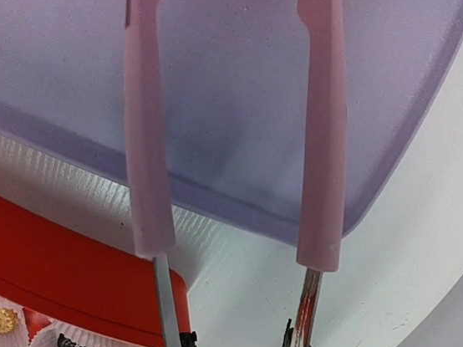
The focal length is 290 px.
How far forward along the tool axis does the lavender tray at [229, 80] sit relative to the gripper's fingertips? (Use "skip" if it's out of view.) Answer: 7.5 cm.
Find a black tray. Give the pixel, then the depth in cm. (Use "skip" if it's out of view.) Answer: skip
